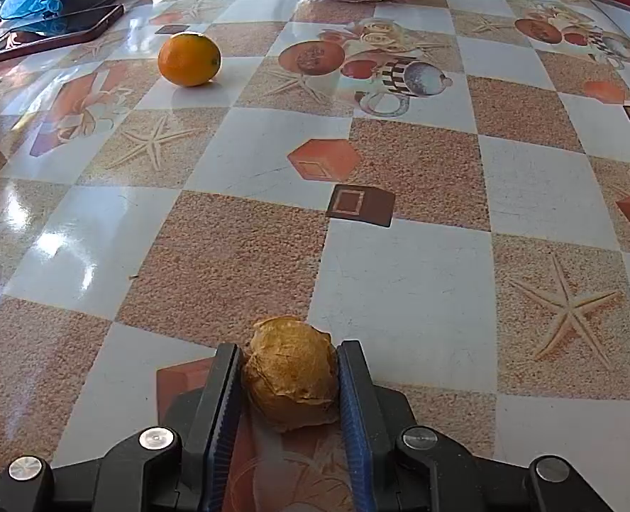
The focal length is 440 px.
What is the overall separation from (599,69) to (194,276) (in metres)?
0.306

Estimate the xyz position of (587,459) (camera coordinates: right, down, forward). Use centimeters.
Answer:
(8.4, 6.2, 10.4)

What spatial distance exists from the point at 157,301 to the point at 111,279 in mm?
23

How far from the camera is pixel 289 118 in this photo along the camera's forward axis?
8.32 inches

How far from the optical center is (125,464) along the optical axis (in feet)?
0.215

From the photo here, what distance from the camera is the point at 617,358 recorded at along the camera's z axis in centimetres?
12.4

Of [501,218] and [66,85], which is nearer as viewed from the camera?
[501,218]

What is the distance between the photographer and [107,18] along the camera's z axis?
32.8 cm

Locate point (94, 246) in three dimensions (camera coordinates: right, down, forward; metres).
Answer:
(-0.089, -0.003, 0.162)

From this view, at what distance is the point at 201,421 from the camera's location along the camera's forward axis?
0.082 meters

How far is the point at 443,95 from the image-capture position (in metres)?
0.224

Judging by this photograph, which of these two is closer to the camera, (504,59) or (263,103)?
(263,103)

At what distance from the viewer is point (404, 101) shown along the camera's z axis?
0.219m

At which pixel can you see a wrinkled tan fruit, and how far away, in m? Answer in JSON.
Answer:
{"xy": [291, 373], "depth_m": 0.103}

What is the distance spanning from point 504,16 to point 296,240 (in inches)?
11.95

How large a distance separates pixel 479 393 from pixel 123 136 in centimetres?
20.6

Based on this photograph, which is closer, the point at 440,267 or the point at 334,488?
the point at 334,488

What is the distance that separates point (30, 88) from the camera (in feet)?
0.870
